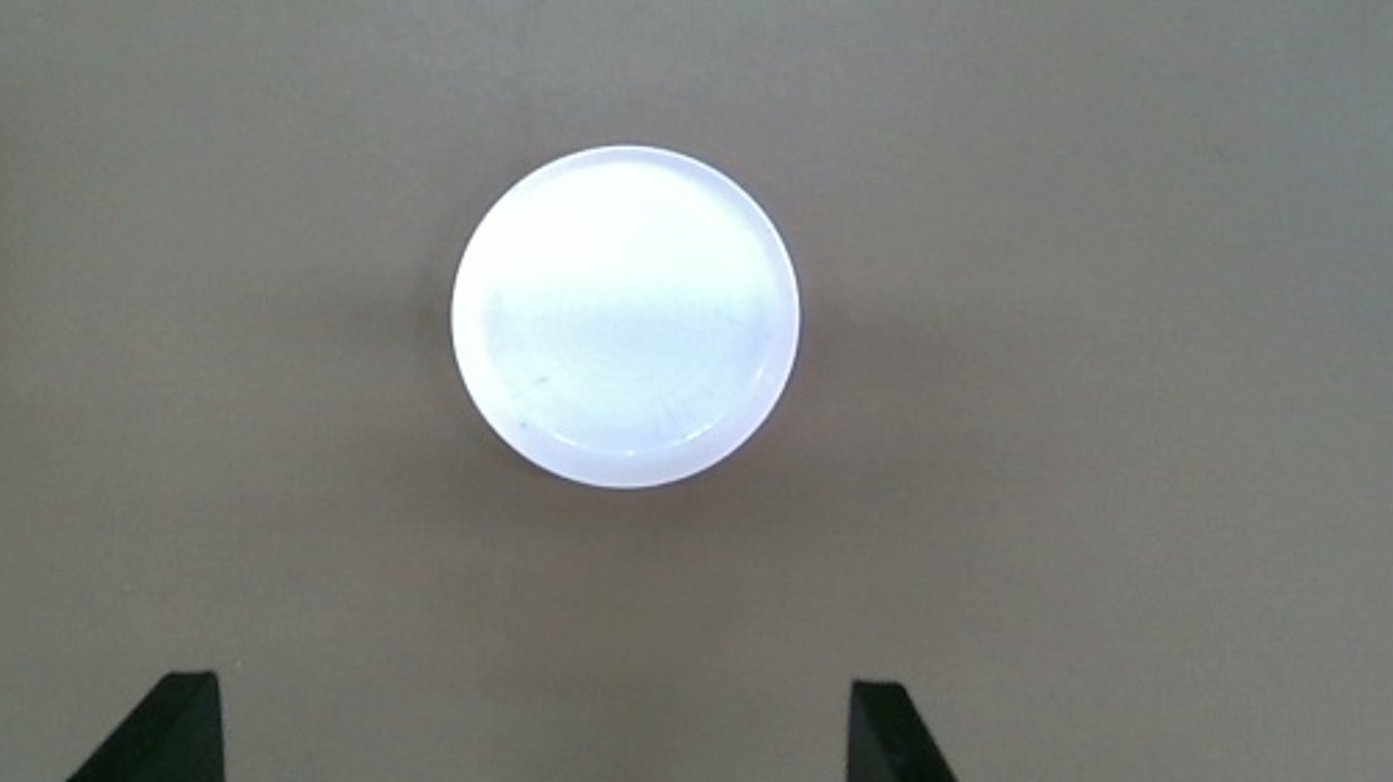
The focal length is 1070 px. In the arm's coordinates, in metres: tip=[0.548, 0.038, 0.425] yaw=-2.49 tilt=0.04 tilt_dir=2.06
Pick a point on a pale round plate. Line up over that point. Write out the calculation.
Pale round plate: pixel (623, 283)
Where the gripper would land: (592, 307)
Gap right in the image ≈ 0.018 m
Gap up in the image ≈ 0.013 m
Image right, in the arm's axes = (cos(yaw), sin(yaw)) = (cos(-2.49), sin(-2.49)) = (-0.795, -0.606)
Image up, in the arm's axes = (-sin(yaw), cos(yaw)) = (0.606, -0.795)
Move = gap right × image right + gap up × image up = 0.018 × (-0.795, -0.606) + 0.013 × (0.606, -0.795) = (-0.006, -0.021) m
New position = tip + move = (0.548, 0.038) + (-0.006, -0.021) = (0.542, 0.017) m
Length of the move = √((-0.006)² + (-0.021)²) = 0.022 m
Lined up already (within 0.02 m)? 0.022 ≥ 0.02, so no
